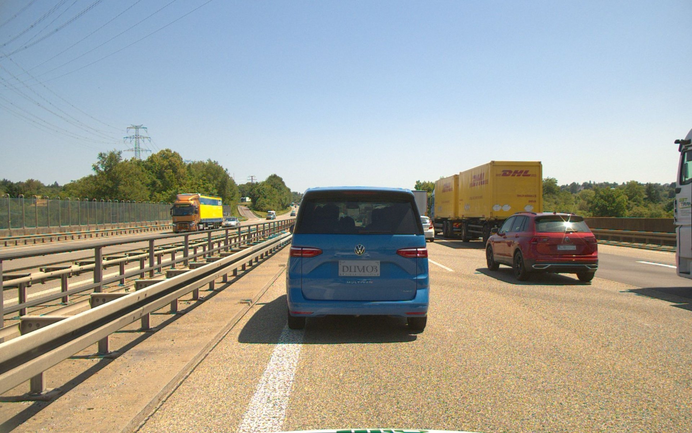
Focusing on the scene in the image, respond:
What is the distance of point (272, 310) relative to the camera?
373 inches

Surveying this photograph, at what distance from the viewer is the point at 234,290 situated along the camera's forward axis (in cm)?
1130

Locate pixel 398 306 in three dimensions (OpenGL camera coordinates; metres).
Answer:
(0.57, -1.08, -7.12)

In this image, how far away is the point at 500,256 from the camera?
52.4 ft

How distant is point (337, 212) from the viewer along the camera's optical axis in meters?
8.47

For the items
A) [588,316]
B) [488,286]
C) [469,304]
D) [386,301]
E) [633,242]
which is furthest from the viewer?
[633,242]

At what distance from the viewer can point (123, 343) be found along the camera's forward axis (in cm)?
650

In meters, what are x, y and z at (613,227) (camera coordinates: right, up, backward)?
(15.75, -0.83, -35.02)

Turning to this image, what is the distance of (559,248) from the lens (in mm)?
13261

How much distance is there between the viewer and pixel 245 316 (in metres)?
8.83

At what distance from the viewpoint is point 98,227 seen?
59027 mm

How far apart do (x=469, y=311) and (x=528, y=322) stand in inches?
51.0

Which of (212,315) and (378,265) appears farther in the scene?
(212,315)

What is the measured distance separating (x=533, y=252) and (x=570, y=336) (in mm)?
6390

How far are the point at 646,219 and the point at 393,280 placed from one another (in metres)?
28.6

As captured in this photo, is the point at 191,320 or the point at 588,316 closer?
the point at 191,320

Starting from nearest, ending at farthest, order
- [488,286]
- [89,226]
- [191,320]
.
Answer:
[191,320], [488,286], [89,226]

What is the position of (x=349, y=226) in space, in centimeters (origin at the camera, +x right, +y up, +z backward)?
(-3, -16, -737)

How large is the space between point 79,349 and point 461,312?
20.6ft

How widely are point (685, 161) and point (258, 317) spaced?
10.1 meters

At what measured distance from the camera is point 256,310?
9.50 meters

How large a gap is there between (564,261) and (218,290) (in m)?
7.75

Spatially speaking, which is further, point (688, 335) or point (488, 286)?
point (488, 286)
